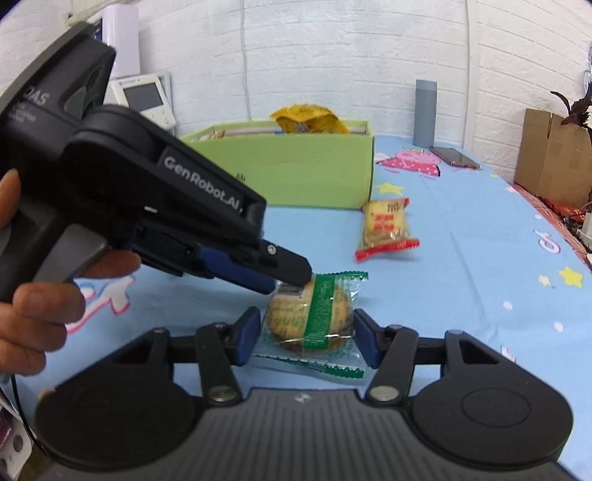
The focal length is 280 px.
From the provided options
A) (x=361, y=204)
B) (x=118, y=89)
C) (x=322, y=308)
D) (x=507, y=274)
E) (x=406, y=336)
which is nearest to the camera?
(x=406, y=336)

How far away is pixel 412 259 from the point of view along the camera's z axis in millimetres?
247

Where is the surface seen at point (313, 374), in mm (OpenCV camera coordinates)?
(5, 78, 158)

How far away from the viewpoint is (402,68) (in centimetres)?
62.9

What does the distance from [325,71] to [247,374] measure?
794 millimetres

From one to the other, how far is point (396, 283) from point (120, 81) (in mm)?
899

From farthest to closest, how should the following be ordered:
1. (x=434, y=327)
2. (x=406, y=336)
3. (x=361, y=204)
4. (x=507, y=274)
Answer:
(x=361, y=204) > (x=507, y=274) > (x=434, y=327) > (x=406, y=336)

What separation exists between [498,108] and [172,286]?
3.040ft

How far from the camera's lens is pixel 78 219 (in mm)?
85

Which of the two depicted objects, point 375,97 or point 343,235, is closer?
point 343,235

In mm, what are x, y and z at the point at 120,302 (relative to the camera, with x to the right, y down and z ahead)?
(-170, 49, 207)

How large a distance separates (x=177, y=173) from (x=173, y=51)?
98.6cm

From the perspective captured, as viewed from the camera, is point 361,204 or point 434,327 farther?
point 361,204

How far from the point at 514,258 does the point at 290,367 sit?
0.258 m

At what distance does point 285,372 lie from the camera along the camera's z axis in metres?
0.159

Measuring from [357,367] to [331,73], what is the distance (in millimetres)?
792

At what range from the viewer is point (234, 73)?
72.1 cm

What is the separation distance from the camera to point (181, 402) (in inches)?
1.95

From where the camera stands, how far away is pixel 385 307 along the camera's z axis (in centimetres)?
20.1

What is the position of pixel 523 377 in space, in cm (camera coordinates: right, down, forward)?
(5.9, 3.5, 5.0)

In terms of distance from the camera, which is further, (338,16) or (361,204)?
(338,16)

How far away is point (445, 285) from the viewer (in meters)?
0.216

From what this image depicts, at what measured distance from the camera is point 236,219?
100 millimetres
